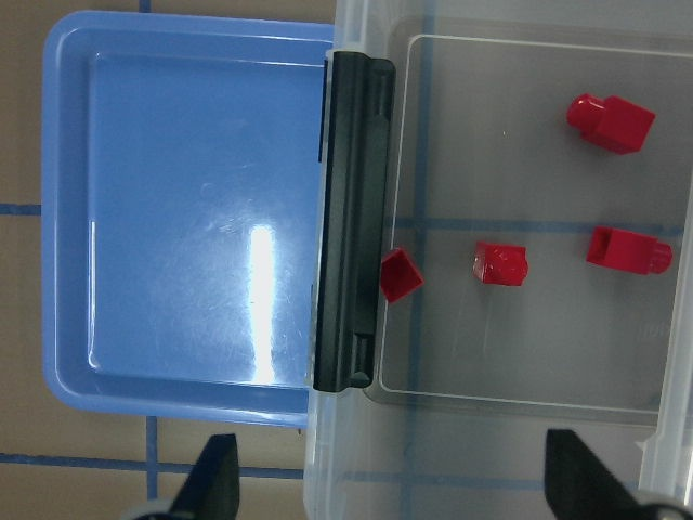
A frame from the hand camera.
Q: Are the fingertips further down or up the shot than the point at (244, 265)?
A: down
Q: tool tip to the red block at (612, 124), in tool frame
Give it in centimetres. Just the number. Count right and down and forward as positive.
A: [18.6, -13.7, 24.1]
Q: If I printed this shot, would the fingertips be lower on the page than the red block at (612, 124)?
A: yes
